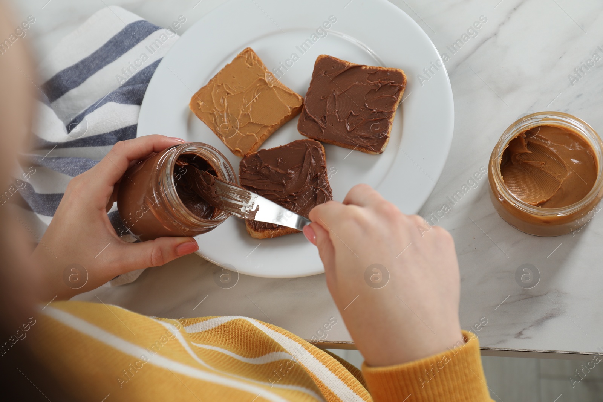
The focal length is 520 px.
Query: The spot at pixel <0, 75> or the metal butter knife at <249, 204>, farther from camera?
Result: the metal butter knife at <249, 204>
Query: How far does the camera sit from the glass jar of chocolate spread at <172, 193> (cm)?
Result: about 41.6 cm
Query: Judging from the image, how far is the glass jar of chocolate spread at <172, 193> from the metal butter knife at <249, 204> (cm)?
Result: about 6.2 cm
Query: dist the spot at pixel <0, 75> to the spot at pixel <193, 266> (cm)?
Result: about 29.1 cm
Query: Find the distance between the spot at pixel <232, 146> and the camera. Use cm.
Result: about 54.5 cm
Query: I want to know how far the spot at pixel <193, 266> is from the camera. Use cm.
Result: about 53.2 cm
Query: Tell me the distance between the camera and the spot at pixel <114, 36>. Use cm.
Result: about 58.4 cm
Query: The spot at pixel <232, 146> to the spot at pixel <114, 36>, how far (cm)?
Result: about 19.1 cm
